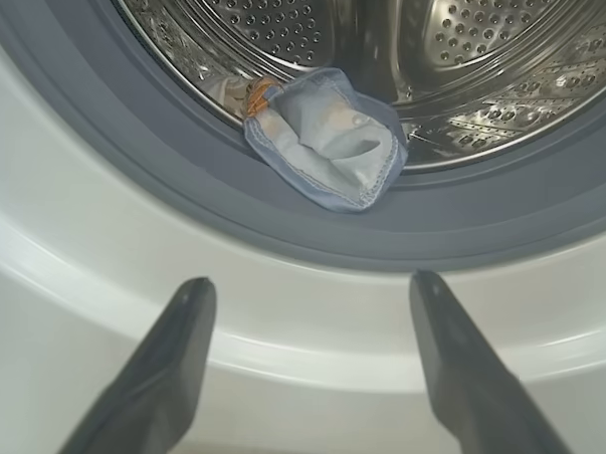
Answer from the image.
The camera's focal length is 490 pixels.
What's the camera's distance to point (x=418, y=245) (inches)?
9.3
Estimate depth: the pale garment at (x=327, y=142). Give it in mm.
263
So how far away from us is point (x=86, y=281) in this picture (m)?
0.255
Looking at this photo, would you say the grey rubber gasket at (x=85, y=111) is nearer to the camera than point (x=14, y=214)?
yes
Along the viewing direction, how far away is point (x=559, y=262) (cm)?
23.9
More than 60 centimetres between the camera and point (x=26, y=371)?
no
